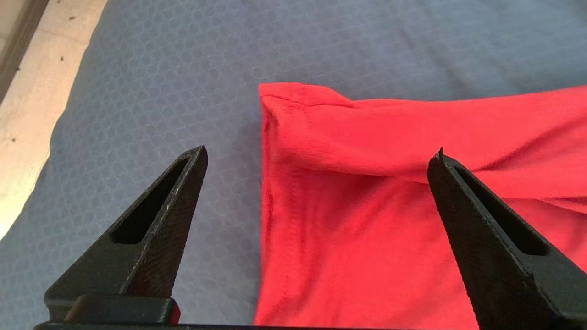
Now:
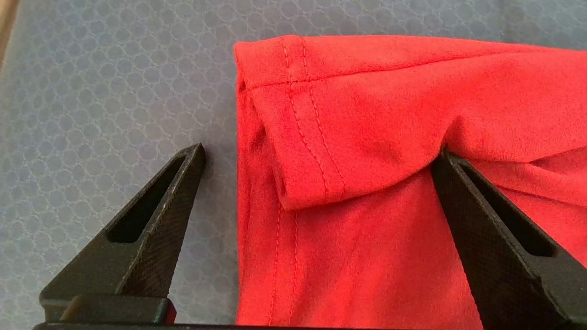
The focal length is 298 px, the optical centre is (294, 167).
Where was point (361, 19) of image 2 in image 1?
[353, 82]
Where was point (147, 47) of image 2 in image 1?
[197, 95]
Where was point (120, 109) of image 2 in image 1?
[175, 140]
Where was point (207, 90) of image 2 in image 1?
[241, 128]
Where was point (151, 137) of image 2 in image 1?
hidden
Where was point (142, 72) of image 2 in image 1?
[192, 113]
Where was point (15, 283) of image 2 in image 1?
hidden
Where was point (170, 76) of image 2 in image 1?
[214, 116]
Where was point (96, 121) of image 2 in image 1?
[155, 148]
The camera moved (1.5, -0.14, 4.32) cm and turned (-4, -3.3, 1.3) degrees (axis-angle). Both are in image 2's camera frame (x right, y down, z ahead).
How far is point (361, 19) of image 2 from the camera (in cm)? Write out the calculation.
Same point in image 1: (353, 82)
Lens distortion: small
Corrected for the turn = (353, 82) rotated by (4, 3.3, -1.3) degrees = (370, 56)
Parallax in y = 56 - 19 = 37 px
Pixels from centre = 56 - 167 = -111 px
Depth = (focal length * move down - pixels from centre * move ahead) / parallax = (298 * (-0.14) - (-111) * 4.32) / 37 = (-41.72 - (-479.52)) / 37 = 437.8 / 37 = 11.8 cm
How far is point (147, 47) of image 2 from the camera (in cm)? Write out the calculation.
Same point in image 1: (197, 95)
Lens distortion: small
Corrected for the turn = (197, 95) rotated by (4, 3.3, -1.3) degrees = (212, 76)
Parallax in x = 212 - 147 = 65 px
Pixels from centre = 212 - 294 = -82 px
Depth = (focal length * move right - pixels from centre * move ahead) / parallax = (298 * 1.5 - (-82) * 4.32) / 65 = (447 - (-354.24)) / 65 = 801.24 / 65 = 12.3 cm
